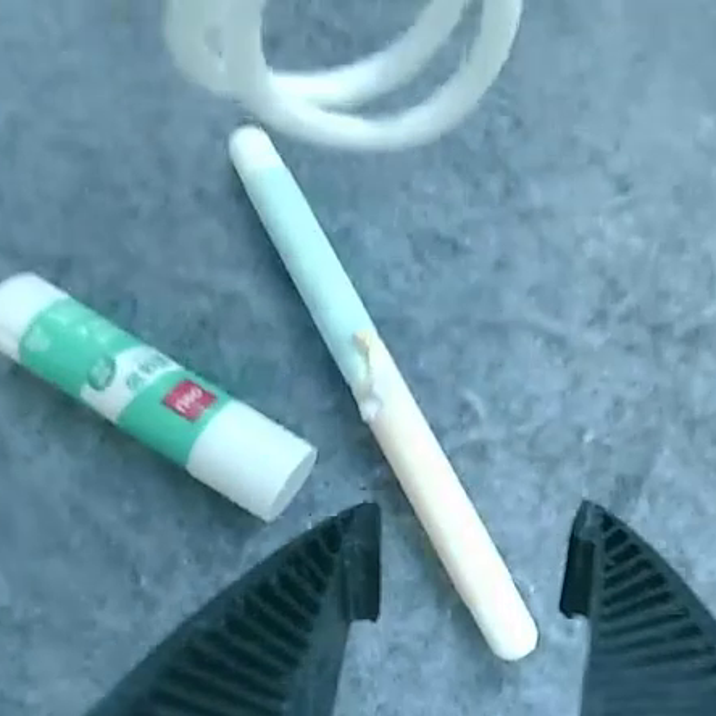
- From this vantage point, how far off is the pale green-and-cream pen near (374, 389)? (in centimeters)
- 16.9 cm.
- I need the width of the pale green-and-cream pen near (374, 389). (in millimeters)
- 12 mm.
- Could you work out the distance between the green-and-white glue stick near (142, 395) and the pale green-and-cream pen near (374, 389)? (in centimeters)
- 5.1 cm.
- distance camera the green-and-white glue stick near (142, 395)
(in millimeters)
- 160 mm.
